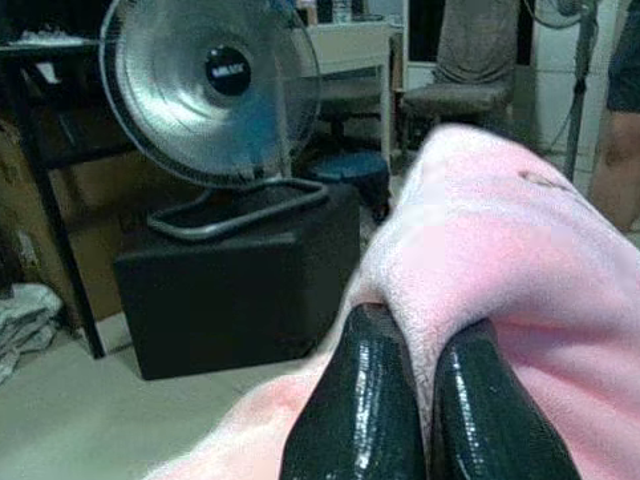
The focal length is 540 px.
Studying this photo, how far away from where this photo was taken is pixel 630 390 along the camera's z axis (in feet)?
0.336

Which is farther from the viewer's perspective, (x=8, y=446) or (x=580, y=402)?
(x=8, y=446)

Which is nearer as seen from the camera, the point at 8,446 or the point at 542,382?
the point at 542,382

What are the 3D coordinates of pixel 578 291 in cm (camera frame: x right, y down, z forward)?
(5.0, 1.0, 10.0)

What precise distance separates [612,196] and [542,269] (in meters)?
1.256

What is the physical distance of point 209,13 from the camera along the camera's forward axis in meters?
1.095

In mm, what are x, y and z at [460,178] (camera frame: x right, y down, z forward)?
(35, -15, 134)

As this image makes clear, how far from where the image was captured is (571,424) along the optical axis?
0.313 feet

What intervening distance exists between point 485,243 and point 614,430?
45mm

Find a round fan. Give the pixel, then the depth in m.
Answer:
(213, 72), 1.078 m

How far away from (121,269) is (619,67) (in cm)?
108.4

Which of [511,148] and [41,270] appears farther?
[41,270]

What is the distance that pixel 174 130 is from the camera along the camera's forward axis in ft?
3.504

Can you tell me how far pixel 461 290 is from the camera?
0.271 feet

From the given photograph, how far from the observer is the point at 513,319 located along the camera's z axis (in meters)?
0.091

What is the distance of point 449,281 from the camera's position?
0.274 ft

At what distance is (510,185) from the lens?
13.0 cm

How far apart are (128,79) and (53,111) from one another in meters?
0.227
